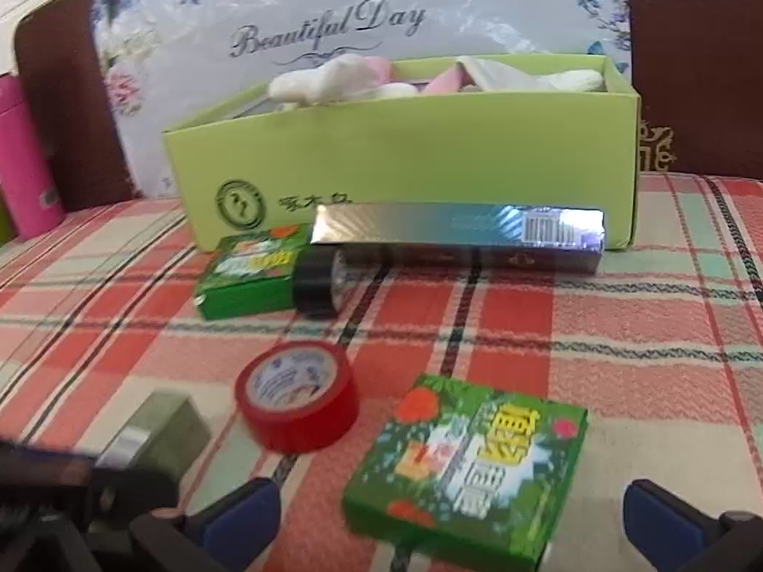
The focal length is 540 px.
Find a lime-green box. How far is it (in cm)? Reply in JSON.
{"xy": [510, 147], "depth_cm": 25.6}
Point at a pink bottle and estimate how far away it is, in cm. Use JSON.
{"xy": [22, 147], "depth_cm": 41.4}
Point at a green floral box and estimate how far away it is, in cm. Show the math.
Pixel: (466, 478)
Edge pixels: (376, 441), (564, 500)
Apparent span = √((564 - 376)² + (500 - 441)²) = 197 px
Actual span ≈ 6.0 cm
Distance from the camera = focal length × actual span / apparent span = 540 × 6.0 / 197 = 16.4 cm
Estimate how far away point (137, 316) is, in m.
0.28
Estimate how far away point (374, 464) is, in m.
0.16
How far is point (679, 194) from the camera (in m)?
0.34
